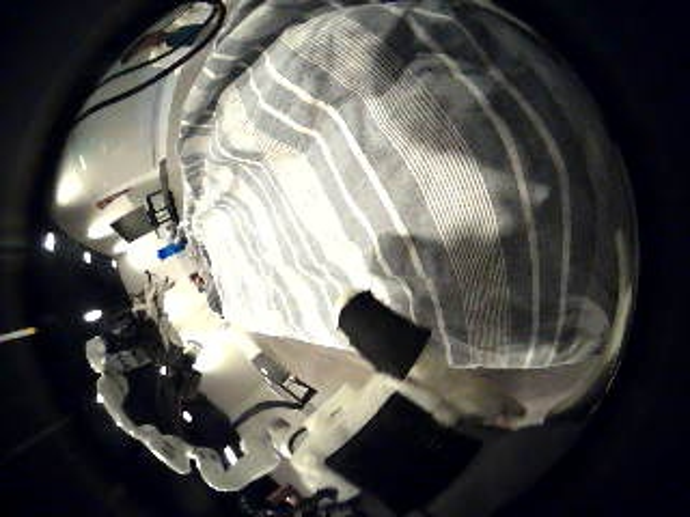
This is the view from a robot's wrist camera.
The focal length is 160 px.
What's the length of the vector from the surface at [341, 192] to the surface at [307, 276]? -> 7.0 centimetres
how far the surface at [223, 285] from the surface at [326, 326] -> 19.1 centimetres
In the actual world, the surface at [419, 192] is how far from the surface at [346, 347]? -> 14.3 centimetres
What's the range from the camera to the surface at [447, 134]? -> 4.4 centimetres
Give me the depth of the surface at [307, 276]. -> 12.4 centimetres
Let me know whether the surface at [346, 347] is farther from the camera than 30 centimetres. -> no
